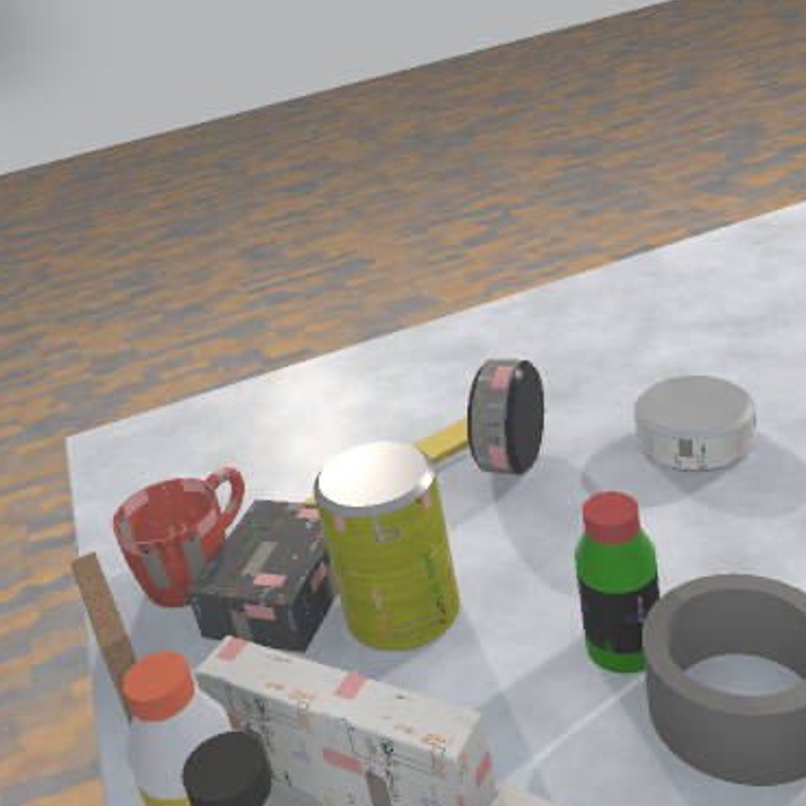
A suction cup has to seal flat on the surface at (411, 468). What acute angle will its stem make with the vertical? 1 degree.
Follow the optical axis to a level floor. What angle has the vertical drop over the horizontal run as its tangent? 30 degrees.
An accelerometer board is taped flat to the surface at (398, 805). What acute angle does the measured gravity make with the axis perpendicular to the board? 90 degrees.
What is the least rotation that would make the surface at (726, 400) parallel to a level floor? 0 degrees.
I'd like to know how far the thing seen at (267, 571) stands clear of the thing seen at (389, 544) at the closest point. 0.5 in.
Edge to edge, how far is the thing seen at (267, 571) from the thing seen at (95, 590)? 1.7 in.
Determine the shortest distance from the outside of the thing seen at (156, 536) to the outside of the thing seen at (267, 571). 0.3 in.
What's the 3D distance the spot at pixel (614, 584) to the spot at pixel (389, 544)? 5.0 in.
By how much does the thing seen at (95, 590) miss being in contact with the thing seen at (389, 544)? 4.9 in.
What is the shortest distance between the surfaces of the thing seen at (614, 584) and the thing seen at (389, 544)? 3.2 in.
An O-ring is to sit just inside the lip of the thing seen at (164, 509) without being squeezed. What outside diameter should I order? 2.7 in.
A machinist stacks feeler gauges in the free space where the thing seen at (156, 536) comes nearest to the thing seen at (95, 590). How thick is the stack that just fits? 0.8 in.
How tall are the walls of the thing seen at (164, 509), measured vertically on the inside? 2.1 in.
